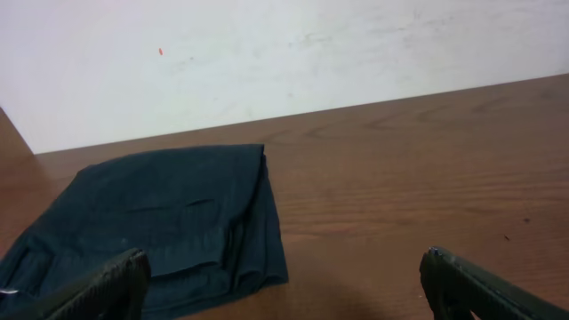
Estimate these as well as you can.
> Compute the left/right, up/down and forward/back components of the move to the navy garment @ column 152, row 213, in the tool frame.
It's 0.143 meters left, 0.114 meters down and 0.179 meters forward.
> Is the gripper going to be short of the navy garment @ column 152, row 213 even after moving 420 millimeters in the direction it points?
No
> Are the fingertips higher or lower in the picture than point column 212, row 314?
The fingertips are higher in the picture.
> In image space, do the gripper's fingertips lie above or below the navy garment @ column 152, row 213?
In the 2D image, the gripper's fingertips are below the navy garment @ column 152, row 213.
